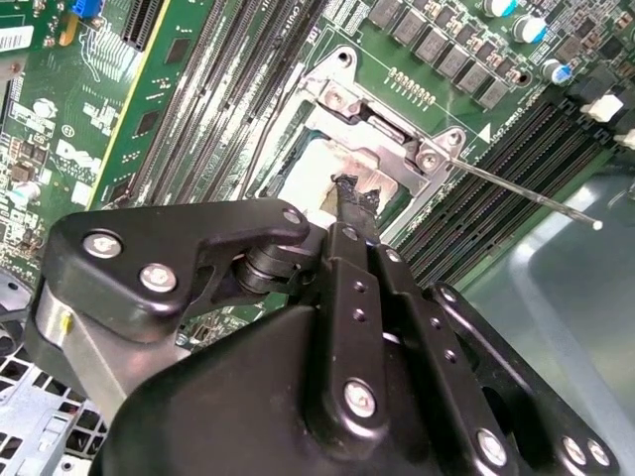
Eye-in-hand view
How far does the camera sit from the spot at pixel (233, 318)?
22.6 cm

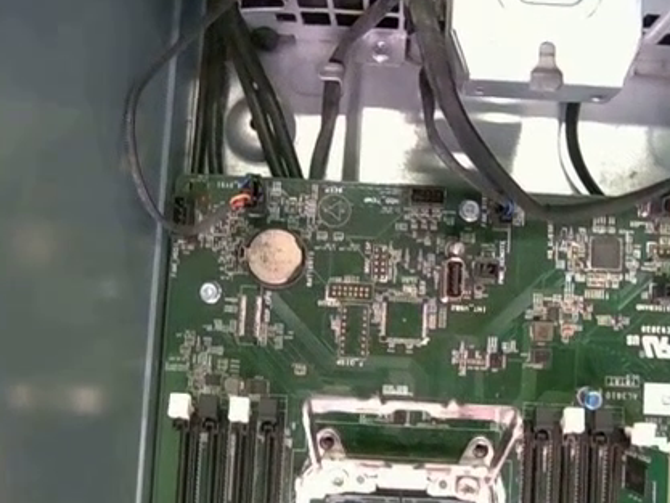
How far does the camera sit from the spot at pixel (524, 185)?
24.9 cm

